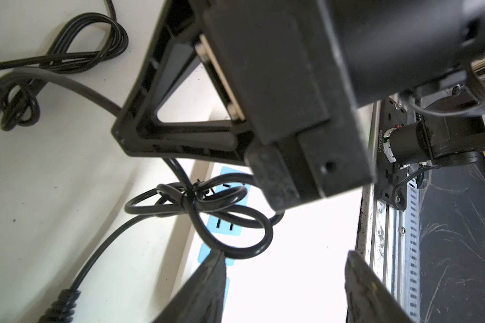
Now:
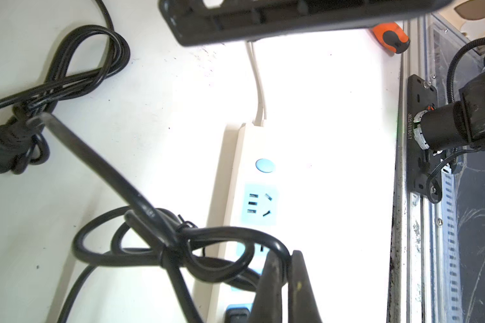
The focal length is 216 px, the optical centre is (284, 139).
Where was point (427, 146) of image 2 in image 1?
[394, 159]
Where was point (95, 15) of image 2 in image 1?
[101, 6]
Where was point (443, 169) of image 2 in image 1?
[409, 183]
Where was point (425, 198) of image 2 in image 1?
[391, 207]
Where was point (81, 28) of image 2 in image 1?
[86, 14]
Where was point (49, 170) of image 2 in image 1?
[38, 134]
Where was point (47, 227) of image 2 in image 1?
[29, 185]
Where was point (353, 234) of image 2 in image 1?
[320, 231]
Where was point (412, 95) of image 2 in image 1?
[384, 114]
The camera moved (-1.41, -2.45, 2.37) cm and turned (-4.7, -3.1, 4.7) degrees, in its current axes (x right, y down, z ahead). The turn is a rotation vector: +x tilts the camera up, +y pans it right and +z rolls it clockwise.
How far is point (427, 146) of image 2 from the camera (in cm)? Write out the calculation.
Match in image 1: (394, 159)
Lens distortion: small
Without the rotation = (394, 159) rotated by (4.7, 3.1, -4.7) degrees = (409, 132)
Shift in x = 409 - 427 = -18 px
Pixels from centre = 409 - 284 = 125 px
Depth = (focal length * move right - pixels from centre * move ahead) / shift = (216 * (-1.41) - 125 * 2.37) / (-18) = (-304.56 - 296.25) / (-18) = -600.81 / (-18) = 33.4 cm
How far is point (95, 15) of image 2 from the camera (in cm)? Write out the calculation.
Match in image 1: (101, 6)
Lens distortion: small, but non-square pixels can throw off triangulation
Estimated depth ~ 19.6 cm
